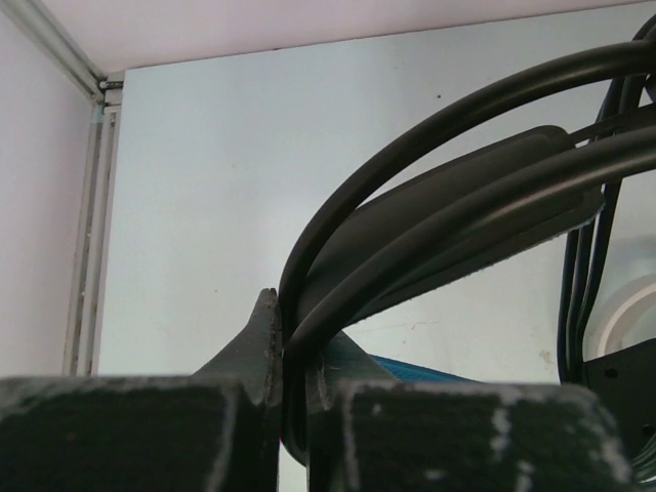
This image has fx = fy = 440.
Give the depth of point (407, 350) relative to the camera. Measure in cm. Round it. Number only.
48
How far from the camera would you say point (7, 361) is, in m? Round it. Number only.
0.46
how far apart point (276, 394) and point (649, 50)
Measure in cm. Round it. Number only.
10
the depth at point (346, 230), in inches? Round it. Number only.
4
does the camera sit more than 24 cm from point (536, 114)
yes
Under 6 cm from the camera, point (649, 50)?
no
